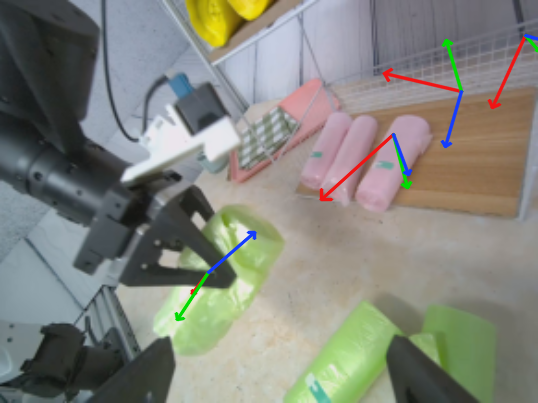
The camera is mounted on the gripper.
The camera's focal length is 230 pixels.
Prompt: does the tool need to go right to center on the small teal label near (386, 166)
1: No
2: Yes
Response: 2: Yes

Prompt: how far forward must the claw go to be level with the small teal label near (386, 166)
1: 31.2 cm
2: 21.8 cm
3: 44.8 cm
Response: 2: 21.8 cm

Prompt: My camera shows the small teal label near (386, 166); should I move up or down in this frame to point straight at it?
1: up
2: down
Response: 1: up

